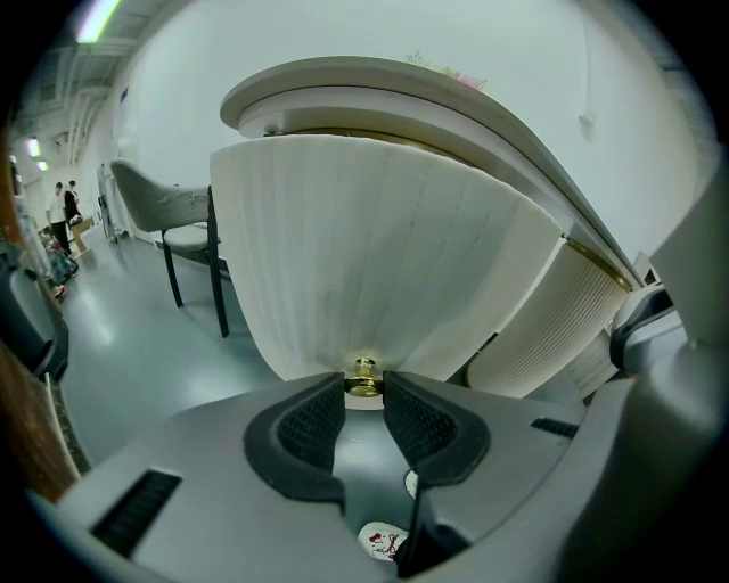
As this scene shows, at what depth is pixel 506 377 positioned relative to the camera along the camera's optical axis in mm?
500

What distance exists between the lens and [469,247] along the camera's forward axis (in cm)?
7.5

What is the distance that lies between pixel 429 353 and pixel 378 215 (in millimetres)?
95

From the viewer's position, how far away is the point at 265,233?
0.08 metres

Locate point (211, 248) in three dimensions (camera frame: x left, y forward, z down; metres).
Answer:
(0.555, 0.504, -0.146)

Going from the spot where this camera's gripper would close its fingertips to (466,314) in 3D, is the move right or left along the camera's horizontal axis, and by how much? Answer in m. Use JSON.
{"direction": "right", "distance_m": 0.057}

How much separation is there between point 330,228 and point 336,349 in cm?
7.9

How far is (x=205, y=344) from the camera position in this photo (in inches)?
24.44

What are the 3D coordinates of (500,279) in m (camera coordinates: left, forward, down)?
(-0.081, 0.086, -0.005)

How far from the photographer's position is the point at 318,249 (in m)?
0.08

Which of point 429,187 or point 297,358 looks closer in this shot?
point 429,187

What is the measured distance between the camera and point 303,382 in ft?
0.30

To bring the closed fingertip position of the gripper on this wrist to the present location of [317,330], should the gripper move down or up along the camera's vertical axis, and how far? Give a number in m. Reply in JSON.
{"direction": "up", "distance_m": 0.026}

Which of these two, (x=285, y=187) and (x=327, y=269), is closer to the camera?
(x=285, y=187)

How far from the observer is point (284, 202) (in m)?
0.07

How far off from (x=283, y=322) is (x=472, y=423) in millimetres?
117

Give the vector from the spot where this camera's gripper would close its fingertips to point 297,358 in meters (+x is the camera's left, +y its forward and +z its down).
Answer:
(0.058, 0.014, 0.001)

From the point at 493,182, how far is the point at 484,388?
0.83 m

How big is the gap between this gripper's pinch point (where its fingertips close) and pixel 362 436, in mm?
600

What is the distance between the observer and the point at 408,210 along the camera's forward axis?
0.223 feet

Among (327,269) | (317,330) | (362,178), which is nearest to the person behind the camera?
(362,178)

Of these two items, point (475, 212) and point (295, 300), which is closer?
point (475, 212)

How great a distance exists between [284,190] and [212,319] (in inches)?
40.61

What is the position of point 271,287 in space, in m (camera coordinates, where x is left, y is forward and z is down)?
(0.056, 0.099, -0.001)

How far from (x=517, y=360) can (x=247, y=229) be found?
0.78m

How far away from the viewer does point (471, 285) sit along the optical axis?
0.286ft

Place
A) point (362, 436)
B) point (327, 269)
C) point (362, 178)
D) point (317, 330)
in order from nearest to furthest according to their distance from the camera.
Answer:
point (362, 178) → point (327, 269) → point (317, 330) → point (362, 436)
